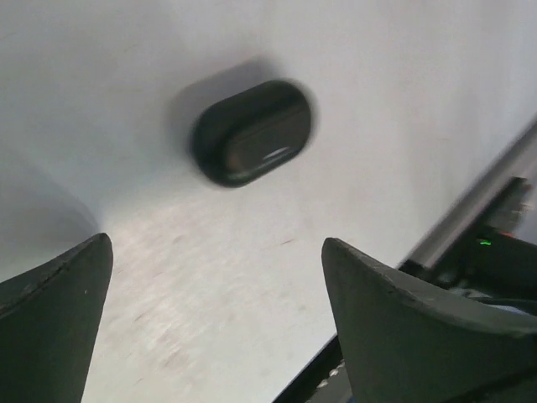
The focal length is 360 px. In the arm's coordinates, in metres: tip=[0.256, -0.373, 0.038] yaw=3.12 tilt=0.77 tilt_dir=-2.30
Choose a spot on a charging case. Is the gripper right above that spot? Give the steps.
Charging case: at (252, 132)
Going straight down, the gripper lands at: (181, 221)
Offset right in the image ≈ 0.022 m
Offset up in the image ≈ 0.043 m
Image right, in the arm's axes = (cos(yaw), sin(yaw)) = (cos(3.12), sin(3.12)) = (-1.000, 0.022)
Image up, in the arm's axes = (-sin(yaw), cos(yaw)) = (-0.022, -1.000)
Move = offset right × image right + offset up × image up = 0.022 × (-1.000, 0.022) + 0.043 × (-0.022, -1.000) = (-0.023, -0.043) m
Goal = tip + move = (0.256, -0.373) + (-0.023, -0.043) = (0.233, -0.416) m
Length of the move = √((-0.023)² + (-0.043)²) = 0.049 m
Lined up (within 0.02 m)? 0.049 ≥ 0.02, so no
